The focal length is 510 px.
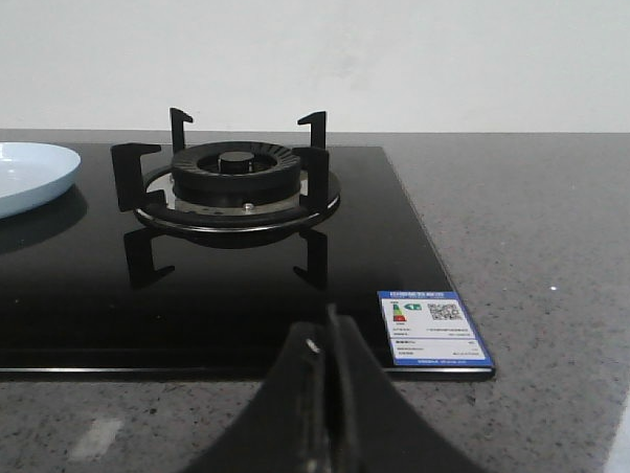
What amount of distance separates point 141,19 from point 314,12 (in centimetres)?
21.9

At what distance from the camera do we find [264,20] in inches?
25.73

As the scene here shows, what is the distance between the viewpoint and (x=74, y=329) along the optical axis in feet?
0.90

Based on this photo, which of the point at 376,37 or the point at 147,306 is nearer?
the point at 147,306

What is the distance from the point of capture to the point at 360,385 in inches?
3.36

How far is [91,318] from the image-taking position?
0.28 metres

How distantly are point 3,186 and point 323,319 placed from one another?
37.1 centimetres

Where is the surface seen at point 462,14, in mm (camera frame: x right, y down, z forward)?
(189, -286, 660)

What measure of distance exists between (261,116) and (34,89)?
0.30m

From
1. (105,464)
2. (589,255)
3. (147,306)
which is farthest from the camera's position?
(589,255)

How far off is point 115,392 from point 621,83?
2.454 ft

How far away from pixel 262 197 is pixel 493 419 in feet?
0.81

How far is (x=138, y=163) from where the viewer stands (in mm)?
388

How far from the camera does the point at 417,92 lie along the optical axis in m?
0.70

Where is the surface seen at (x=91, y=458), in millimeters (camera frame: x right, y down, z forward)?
(-87, 86, 205)

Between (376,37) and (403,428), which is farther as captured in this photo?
(376,37)

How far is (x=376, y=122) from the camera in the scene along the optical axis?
71.8 centimetres

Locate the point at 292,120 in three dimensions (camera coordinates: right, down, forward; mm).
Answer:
(-31, -161, 712)

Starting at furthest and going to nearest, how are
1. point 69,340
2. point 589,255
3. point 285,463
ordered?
point 589,255 → point 69,340 → point 285,463

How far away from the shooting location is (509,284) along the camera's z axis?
0.34 m

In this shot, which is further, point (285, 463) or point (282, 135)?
point (282, 135)

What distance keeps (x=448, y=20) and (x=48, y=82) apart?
529mm

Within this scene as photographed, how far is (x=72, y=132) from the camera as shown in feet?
2.27
